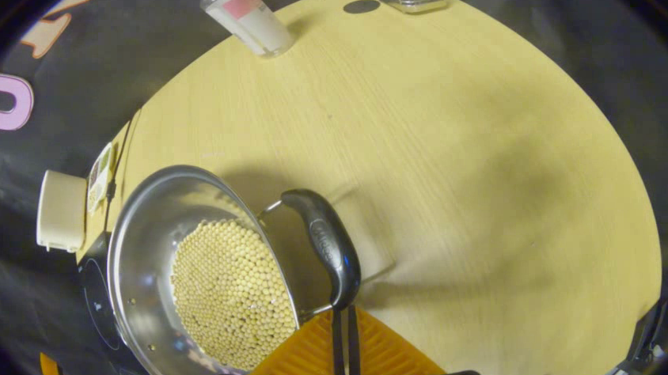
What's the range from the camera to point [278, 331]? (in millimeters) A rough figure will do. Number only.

188

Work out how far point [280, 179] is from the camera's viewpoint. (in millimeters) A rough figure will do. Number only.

235

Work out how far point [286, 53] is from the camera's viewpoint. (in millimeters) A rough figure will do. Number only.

290

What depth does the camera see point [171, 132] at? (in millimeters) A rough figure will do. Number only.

338

